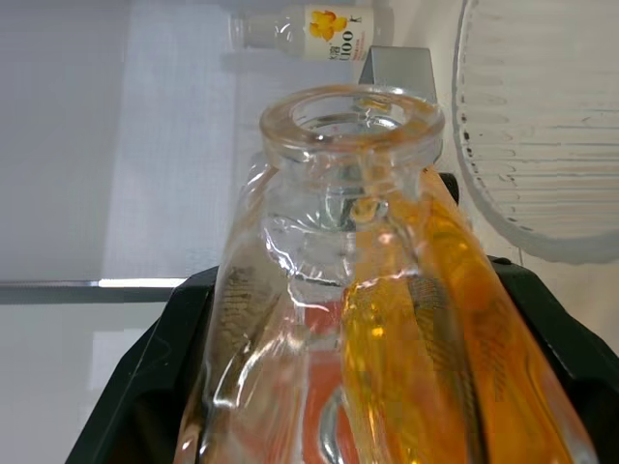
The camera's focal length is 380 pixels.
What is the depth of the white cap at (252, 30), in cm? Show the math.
Physical size ≈ 5.8 cm
Edge pixels: (229, 30), (276, 30)
Size in pixels = 276 - 229 = 47 px
Distance = focal length × physical size / size in pixels = 380 × 5.8 / 47 = 46.9 cm
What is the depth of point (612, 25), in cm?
14.4
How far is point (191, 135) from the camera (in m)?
0.65
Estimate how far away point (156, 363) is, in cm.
6.2
